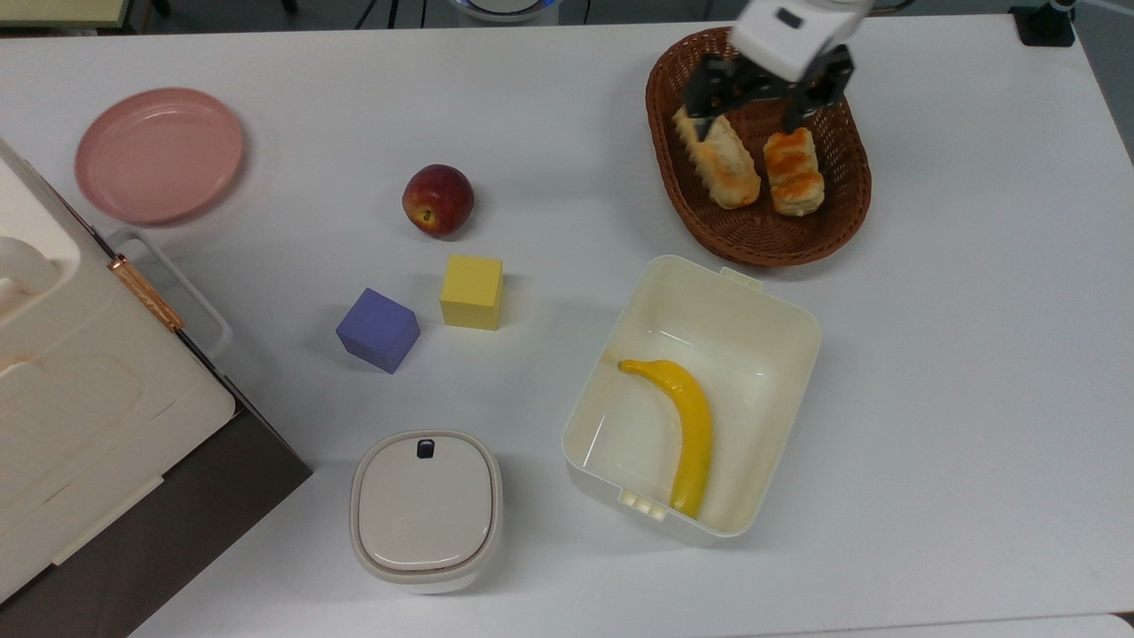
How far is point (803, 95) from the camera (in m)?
0.730
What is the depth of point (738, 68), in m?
0.702
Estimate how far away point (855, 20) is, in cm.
60.8
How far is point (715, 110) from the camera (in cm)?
74.1
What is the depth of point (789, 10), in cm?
60.5
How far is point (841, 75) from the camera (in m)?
0.720
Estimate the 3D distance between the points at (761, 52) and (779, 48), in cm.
1.3
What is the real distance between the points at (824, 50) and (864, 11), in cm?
4.0
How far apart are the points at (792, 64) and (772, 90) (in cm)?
14.1
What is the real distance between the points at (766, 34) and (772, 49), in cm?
1.2
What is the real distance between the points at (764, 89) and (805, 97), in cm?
5.2
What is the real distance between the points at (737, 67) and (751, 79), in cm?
1.7
